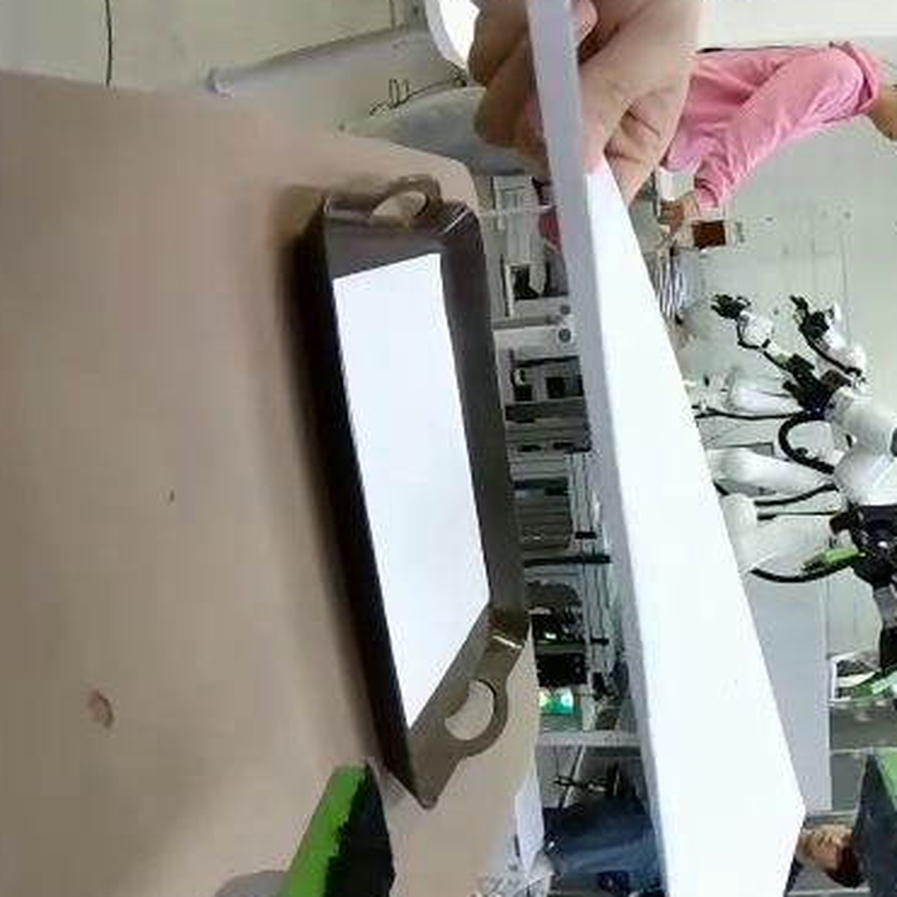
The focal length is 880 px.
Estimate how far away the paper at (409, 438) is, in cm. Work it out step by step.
Physical span ≈ 29.9 cm
Edge pixels: (384, 266), (445, 673)
Span in pixels = √((445 - 384)² + (673 - 266)²) = 412 px
Depth = focal length · physical span / span in pixels = 880 · 29.9 / 412 = 63.9 cm
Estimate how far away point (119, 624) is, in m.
0.310
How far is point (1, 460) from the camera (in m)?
0.253
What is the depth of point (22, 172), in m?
0.256
